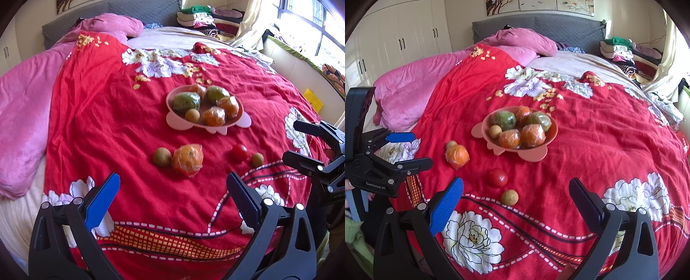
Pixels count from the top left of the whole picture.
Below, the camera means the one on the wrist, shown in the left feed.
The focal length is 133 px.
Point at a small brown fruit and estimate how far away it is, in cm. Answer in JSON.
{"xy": [161, 156], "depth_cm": 17.4}
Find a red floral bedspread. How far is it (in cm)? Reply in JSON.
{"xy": [108, 129], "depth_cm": 22.1}
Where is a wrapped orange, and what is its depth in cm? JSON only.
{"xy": [188, 159], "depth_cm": 16.0}
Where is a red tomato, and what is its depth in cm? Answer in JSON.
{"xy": [239, 152], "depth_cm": 18.6}
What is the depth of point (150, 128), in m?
0.22
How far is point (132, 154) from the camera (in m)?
0.18
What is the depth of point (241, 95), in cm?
28.5
